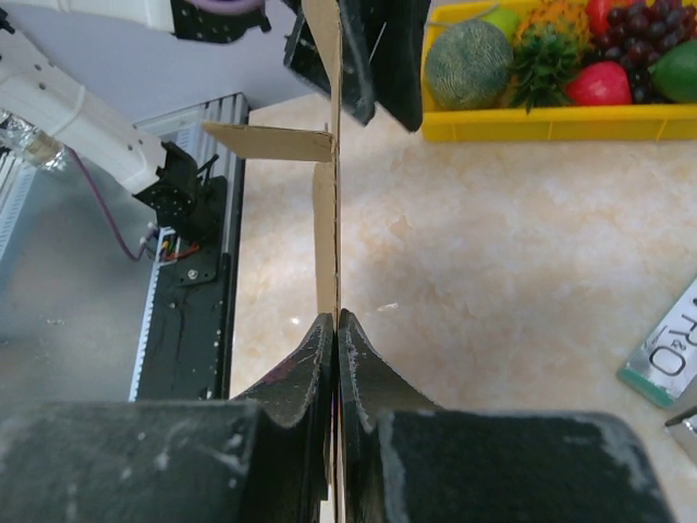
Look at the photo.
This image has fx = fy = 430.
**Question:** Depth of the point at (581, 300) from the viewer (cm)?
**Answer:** 47.2 cm

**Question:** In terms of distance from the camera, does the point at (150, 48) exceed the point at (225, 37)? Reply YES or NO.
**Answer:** YES

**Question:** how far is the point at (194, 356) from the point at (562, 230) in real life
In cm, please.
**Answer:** 49.8 cm

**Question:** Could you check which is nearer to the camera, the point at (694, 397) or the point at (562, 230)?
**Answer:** The point at (694, 397)

